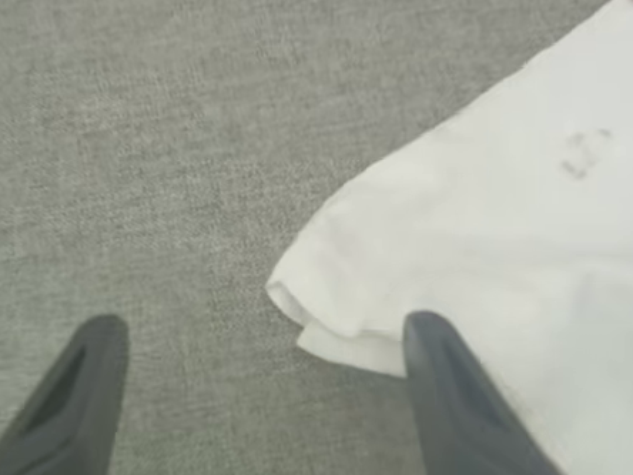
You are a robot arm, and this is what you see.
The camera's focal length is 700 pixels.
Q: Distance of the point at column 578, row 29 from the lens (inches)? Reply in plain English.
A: I'd estimate 7.0 inches.
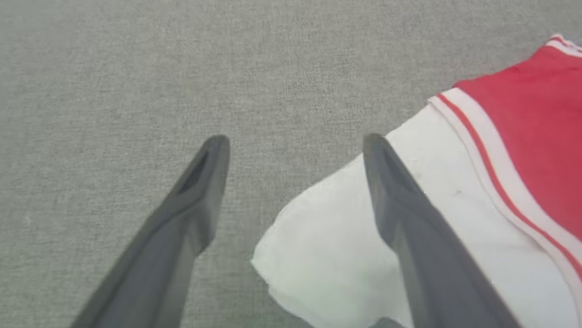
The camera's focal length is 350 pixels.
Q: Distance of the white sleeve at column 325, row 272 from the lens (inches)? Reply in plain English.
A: I'd estimate 5.3 inches.
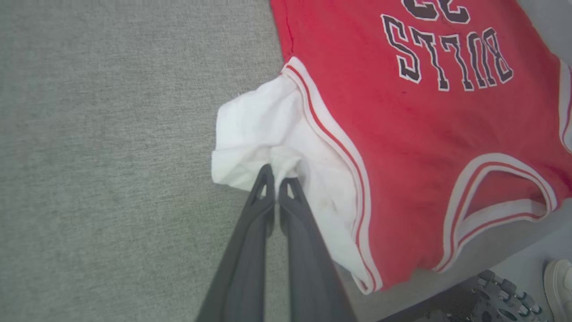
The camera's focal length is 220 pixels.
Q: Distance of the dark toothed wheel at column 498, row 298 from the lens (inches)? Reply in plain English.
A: I'd estimate 14.1 inches.
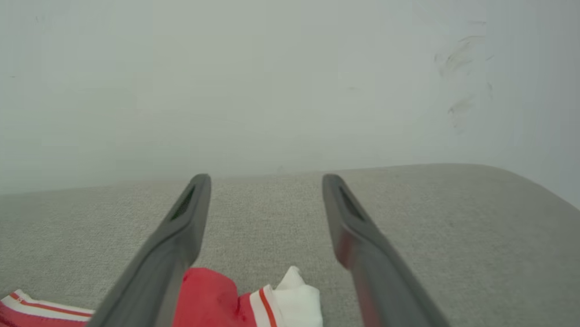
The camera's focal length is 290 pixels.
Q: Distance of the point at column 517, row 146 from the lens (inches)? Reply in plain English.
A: I'd estimate 23.8 inches.
